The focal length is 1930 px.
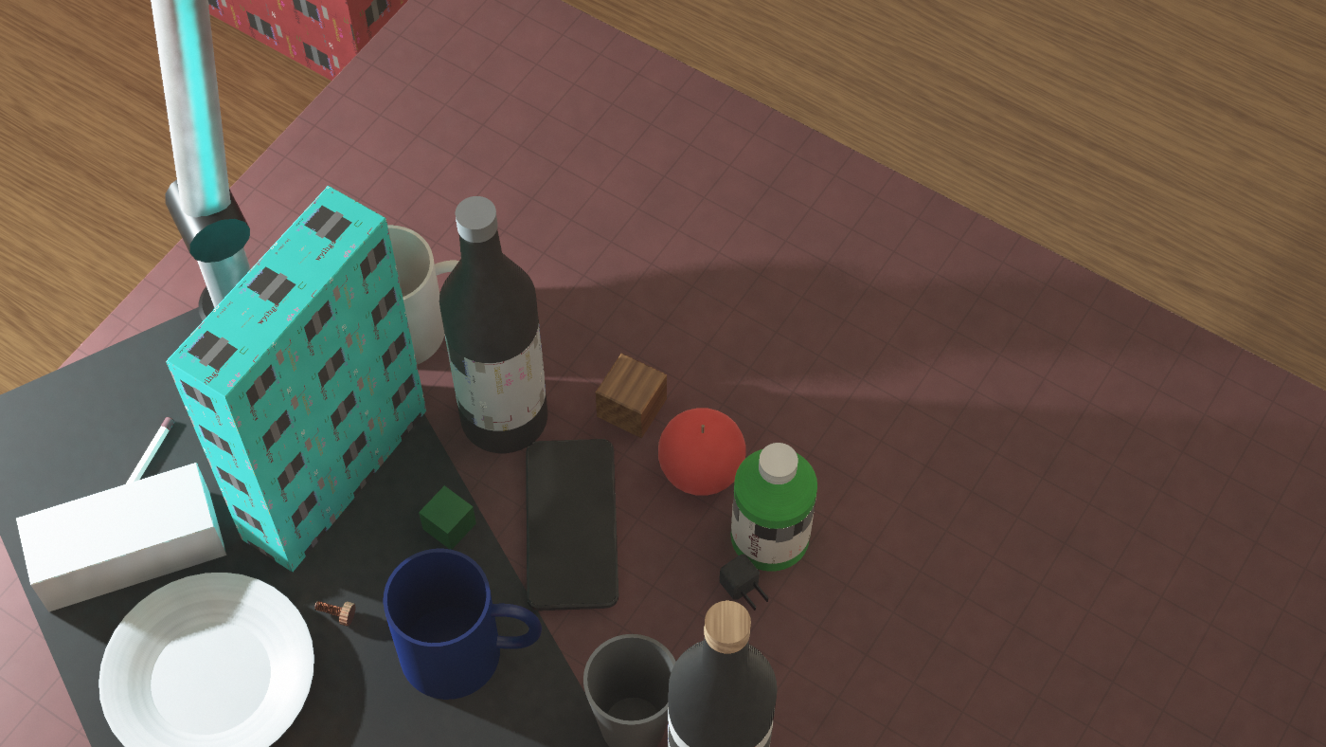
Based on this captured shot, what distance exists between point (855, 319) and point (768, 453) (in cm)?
26.3

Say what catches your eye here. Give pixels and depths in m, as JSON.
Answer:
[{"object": "charger", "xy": [741, 578], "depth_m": 1.567}, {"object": "bottle", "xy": [492, 337], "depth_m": 1.498}]

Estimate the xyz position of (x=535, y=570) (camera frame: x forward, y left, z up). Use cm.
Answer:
(159.2, 10.5, -16.2)

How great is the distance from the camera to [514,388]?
5.153 feet

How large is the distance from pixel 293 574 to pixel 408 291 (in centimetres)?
28.6

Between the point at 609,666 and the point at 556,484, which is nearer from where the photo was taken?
the point at 609,666

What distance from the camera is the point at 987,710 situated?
1.540 meters

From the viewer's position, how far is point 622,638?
1.464 m

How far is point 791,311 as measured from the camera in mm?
1732

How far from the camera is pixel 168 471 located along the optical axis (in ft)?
5.208

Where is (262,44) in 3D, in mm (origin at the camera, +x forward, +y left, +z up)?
(2981, 617, 507)

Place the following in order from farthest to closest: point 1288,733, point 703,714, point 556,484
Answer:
1. point 556,484
2. point 1288,733
3. point 703,714

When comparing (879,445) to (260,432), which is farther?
(879,445)

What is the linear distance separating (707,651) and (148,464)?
60.4cm

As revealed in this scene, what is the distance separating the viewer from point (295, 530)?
1.562m

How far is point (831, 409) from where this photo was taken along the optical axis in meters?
1.680

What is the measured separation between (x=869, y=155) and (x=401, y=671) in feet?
4.996

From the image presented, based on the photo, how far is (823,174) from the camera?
180.9cm
